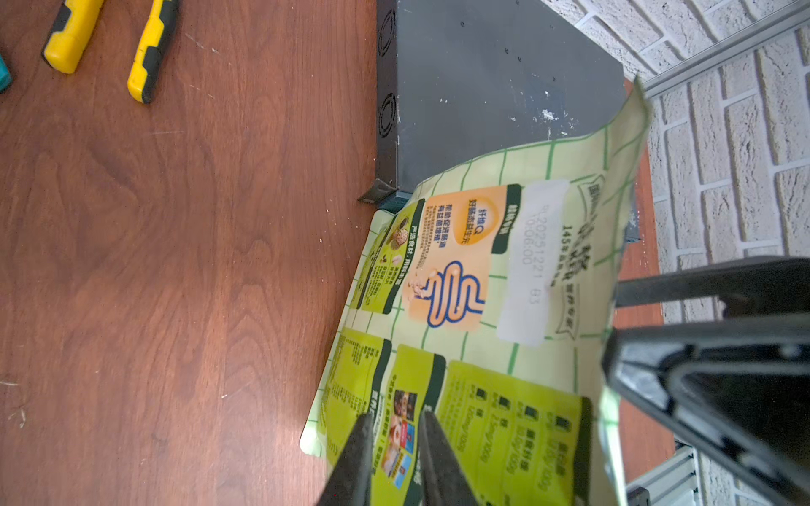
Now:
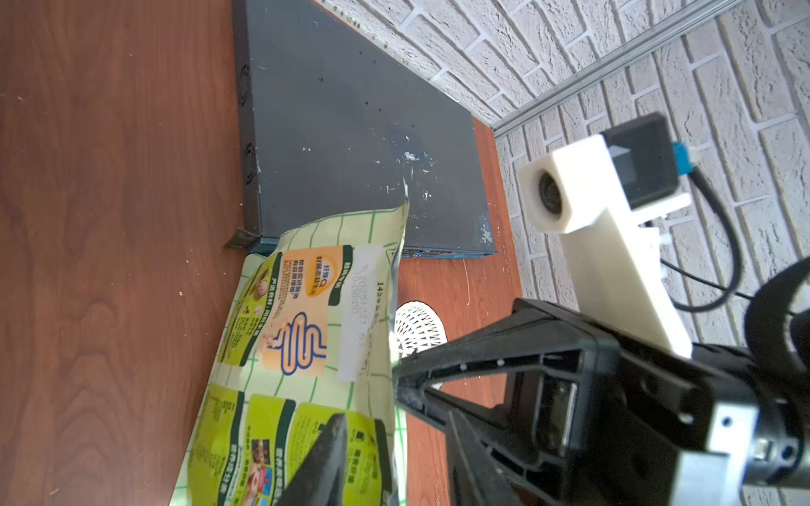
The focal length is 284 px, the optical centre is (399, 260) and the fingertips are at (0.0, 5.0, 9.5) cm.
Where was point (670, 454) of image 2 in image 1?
out of view
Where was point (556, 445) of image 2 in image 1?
out of view
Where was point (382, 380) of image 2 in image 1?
[593, 342]
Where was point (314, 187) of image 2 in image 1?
[448, 142]
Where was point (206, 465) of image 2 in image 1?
[345, 405]
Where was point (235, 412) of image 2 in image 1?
[379, 359]
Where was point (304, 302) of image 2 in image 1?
[456, 251]
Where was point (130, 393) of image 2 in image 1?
[279, 325]
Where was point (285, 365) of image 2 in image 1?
[432, 317]
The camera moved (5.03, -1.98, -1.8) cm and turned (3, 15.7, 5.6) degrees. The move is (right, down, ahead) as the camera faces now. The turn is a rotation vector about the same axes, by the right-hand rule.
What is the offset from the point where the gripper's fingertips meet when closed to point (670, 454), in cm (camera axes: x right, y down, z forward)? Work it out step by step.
Match in image 1: out of view, so can't triangulate
Depth by eye ≈ 8.8 cm
Right of the camera ≈ 8.5 cm
Down from the camera ≈ 5.6 cm
From the fingertips = (right, down, depth) - fingertips = (8.5, 5.6, 8.8) - (0.0, 5.0, 9.5) = (8.5, 0.6, -0.7) cm
Would the fingertips close on that exact spot? no
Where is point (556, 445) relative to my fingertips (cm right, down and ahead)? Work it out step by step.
Match in image 1: out of view, so can't triangulate
Depth by eye ≈ 11.5 cm
Right of the camera ≈ 6.4 cm
Down from the camera ≈ 7.0 cm
From the fingertips = (right, down, depth) - fingertips = (6.4, 7.0, 11.5) - (0.0, 5.0, 9.5) = (6.4, 2.0, 2.0) cm
Would the fingertips close on that exact spot? no
